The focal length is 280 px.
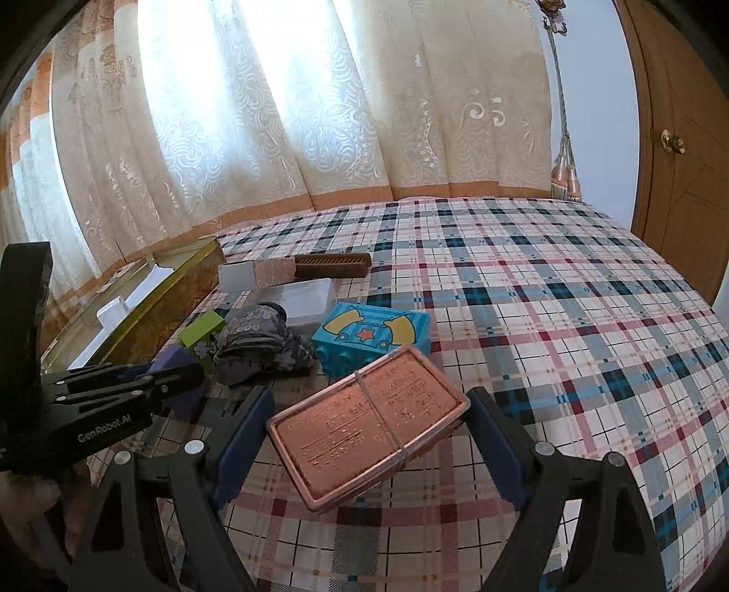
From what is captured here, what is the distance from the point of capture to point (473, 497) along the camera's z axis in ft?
0.338

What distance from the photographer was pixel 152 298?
223mm

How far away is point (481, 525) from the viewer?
0.298 ft

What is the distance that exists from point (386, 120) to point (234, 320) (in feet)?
1.305

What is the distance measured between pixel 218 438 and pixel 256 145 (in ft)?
1.604

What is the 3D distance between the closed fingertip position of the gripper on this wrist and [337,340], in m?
0.042

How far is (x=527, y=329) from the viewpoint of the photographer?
0.181 m

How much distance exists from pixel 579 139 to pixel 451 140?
11.81 inches

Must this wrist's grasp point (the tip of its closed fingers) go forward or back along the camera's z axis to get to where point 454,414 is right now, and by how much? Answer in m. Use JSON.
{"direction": "back", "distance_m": 0.031}

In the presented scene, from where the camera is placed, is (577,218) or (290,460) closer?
(290,460)

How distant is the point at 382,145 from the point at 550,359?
411 millimetres

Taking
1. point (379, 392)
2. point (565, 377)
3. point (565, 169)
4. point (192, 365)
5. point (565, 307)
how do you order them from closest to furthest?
point (379, 392) → point (565, 377) → point (192, 365) → point (565, 307) → point (565, 169)

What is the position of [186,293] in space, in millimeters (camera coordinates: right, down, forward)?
(-207, -24, 270)

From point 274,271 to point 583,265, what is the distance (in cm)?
31.7

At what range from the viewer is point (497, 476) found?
2.89 inches

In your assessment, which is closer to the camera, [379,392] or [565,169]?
[379,392]

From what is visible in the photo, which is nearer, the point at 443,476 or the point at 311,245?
the point at 443,476

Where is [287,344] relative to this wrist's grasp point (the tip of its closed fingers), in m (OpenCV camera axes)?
(-0.050, -0.018, 0.035)

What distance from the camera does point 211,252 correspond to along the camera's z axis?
0.310 meters

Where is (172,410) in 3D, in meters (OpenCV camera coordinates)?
(-0.150, 0.074, 0.167)

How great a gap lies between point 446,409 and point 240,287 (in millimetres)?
191

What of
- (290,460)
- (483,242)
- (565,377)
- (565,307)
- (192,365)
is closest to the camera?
(290,460)

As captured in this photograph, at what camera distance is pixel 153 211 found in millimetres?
484

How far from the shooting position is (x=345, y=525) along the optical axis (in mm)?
102

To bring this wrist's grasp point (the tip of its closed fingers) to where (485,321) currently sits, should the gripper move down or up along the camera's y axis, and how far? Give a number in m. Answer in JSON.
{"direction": "up", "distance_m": 0.031}

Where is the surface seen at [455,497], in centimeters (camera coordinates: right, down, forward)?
(4.0, 8.5, 10.5)

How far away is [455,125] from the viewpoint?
0.361 meters
